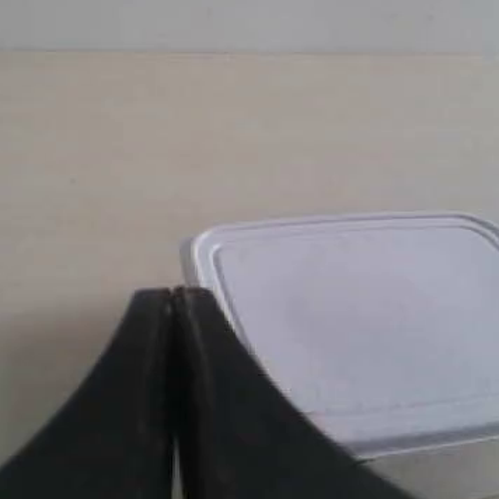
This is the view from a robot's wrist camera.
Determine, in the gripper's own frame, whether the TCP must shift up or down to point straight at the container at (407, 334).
Down.
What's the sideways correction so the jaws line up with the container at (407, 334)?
10.3 cm right.
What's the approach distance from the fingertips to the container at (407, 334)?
15.3 cm.
